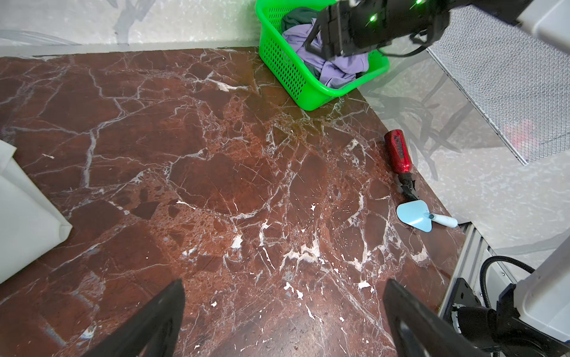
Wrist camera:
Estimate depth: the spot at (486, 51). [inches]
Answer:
Depth: 18.1in.
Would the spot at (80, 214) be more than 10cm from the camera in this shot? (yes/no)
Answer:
yes
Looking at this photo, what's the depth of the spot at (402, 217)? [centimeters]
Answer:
Close to 47.9cm.
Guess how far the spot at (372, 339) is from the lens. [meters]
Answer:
0.331m, roughly.
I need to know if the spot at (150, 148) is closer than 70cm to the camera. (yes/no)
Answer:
yes
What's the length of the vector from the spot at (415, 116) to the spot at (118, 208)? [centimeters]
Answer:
Just about 74.7cm.
